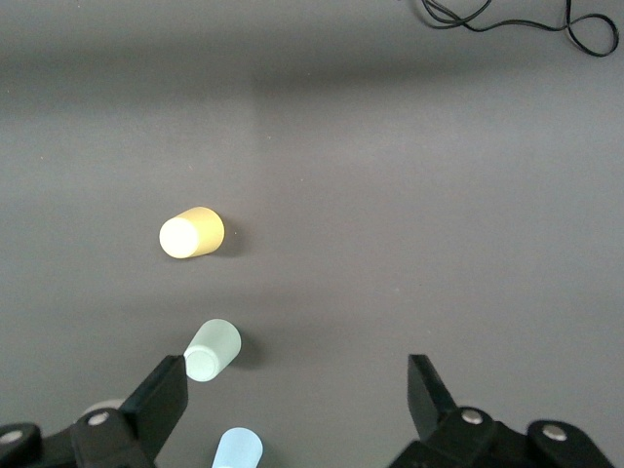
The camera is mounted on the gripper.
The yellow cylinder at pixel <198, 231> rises 8.4 cm from the table.
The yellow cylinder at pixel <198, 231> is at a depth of 52.7 cm.
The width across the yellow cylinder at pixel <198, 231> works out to 6.5 cm.
